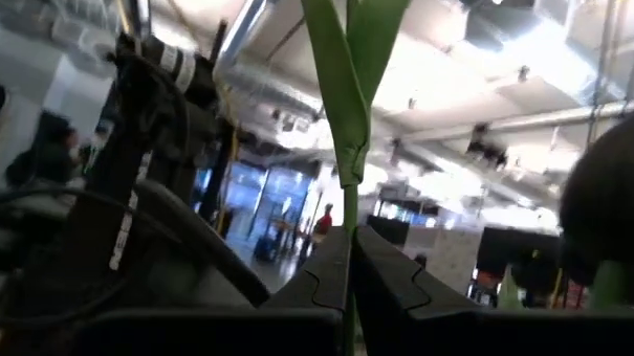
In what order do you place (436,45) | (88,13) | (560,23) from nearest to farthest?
(560,23) < (436,45) < (88,13)

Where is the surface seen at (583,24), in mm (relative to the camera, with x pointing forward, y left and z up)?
(2285, -1803, 1040)

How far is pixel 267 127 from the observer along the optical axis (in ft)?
17.46

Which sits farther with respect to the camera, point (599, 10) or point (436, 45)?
point (436, 45)

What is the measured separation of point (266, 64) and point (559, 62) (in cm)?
306.2

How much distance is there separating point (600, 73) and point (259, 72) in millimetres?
3307

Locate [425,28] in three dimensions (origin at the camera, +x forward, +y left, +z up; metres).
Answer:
(3.071, -0.984, 1.348)

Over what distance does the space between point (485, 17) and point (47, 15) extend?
4.86 metres

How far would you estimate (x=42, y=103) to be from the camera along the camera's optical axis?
421.5 centimetres

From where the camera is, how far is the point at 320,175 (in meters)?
5.48

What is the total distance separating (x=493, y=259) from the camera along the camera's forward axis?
8.528ft

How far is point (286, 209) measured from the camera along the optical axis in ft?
17.54

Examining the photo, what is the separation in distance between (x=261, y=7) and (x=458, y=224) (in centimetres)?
410.7

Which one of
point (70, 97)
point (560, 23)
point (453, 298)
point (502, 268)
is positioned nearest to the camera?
point (453, 298)

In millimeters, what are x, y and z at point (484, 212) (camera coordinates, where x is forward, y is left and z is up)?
(5088, -2523, -513)

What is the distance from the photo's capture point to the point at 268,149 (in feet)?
17.85

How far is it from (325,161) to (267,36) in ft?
7.62

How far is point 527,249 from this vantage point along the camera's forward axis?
7.594ft

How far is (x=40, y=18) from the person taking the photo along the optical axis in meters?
4.13

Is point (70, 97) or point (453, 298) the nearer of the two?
point (453, 298)

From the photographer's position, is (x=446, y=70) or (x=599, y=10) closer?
(x=599, y=10)

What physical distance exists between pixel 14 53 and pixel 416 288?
18.639 ft

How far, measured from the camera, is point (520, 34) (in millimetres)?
2115
